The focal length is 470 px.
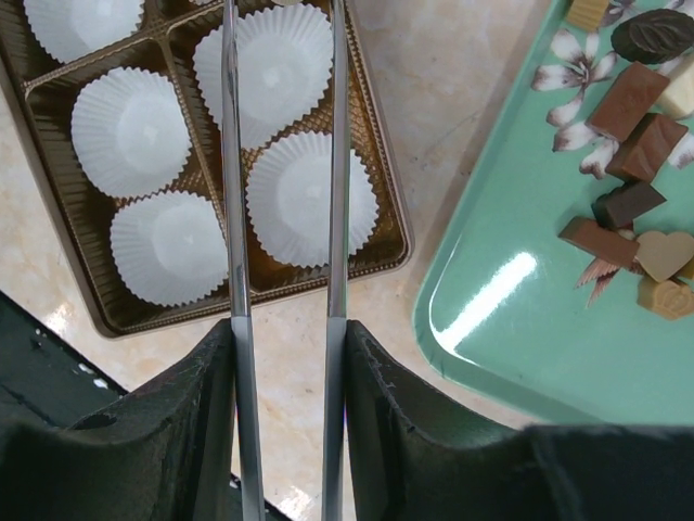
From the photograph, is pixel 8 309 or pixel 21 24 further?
pixel 8 309

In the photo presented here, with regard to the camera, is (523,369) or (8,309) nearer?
(523,369)

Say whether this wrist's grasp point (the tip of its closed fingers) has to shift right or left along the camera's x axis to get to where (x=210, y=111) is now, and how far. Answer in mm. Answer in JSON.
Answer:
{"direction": "left", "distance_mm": 63}

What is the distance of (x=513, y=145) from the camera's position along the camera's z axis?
0.28 metres

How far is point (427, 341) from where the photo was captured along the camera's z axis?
0.996 feet

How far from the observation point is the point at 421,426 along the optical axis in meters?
0.07

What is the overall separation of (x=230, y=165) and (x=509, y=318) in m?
0.23

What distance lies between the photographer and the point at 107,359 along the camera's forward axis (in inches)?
13.51

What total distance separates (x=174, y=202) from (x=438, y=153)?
0.544 ft

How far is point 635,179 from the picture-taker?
0.880 ft

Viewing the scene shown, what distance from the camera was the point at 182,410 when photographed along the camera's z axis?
76 millimetres

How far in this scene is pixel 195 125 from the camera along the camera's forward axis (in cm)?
26.5

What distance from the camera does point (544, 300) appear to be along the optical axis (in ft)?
0.98

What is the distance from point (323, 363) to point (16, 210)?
0.25 m

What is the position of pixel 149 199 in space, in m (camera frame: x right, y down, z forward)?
(-0.125, -0.039, 0.285)

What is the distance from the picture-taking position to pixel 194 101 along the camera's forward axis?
10.33 inches

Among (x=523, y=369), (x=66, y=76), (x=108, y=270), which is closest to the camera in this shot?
(x=66, y=76)

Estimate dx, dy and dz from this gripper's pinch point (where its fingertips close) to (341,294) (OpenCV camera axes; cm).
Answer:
(1.5, -1.1, -0.3)

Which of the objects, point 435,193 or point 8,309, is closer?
point 435,193

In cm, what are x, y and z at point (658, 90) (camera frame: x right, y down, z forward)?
(16.0, -8.7, 25.4)

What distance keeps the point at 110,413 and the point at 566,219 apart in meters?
0.28

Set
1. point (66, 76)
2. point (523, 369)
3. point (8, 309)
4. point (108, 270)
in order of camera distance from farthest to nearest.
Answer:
1. point (8, 309)
2. point (523, 369)
3. point (108, 270)
4. point (66, 76)

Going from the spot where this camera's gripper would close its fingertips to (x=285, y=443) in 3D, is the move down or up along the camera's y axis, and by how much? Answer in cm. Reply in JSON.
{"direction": "down", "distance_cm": 11.3}

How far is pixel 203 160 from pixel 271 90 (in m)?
0.06

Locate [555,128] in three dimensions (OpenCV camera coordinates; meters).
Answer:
(0.118, -0.075, 0.278)

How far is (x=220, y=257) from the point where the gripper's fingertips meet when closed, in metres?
0.16
